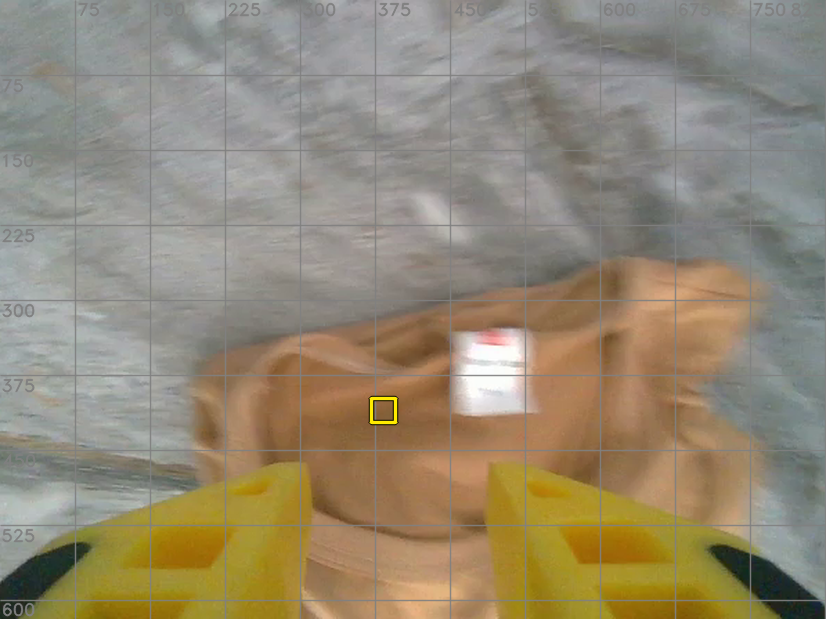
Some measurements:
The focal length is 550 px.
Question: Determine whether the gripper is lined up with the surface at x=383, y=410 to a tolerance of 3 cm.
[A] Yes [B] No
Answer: B

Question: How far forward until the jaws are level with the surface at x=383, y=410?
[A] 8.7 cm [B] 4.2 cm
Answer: A

